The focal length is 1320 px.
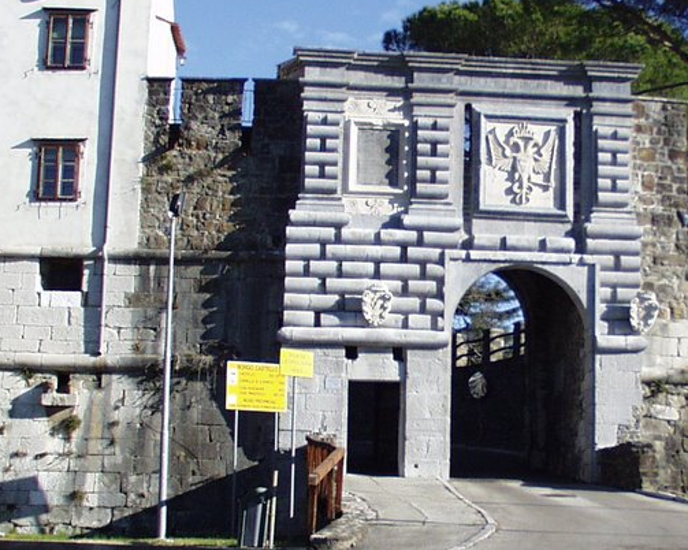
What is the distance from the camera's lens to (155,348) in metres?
24.0

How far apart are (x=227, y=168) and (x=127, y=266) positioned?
2.52 meters

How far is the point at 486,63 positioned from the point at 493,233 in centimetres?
305

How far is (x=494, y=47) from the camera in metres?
32.9

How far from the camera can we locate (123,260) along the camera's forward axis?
24.4m

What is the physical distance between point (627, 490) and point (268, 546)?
7.67 meters

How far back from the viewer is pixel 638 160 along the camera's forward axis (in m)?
24.3

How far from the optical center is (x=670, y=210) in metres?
24.3

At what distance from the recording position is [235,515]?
23.3 m

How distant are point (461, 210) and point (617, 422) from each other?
4634mm

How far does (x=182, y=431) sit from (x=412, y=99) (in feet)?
23.6

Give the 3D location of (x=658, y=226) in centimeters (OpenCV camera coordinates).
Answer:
(582, -91, 2419)

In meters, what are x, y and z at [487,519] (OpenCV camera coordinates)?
(1.77, 3.02, 16.24)

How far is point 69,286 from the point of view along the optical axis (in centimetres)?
2470

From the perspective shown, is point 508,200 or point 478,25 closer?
point 508,200

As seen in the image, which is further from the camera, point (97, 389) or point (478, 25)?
point (478, 25)

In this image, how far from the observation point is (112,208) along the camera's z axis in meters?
24.6

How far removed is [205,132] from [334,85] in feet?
8.83

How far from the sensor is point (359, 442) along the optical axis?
31.8 metres

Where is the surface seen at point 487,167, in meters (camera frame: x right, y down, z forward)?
(2.55, -1.91, 23.45)

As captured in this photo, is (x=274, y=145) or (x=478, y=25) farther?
(x=478, y=25)
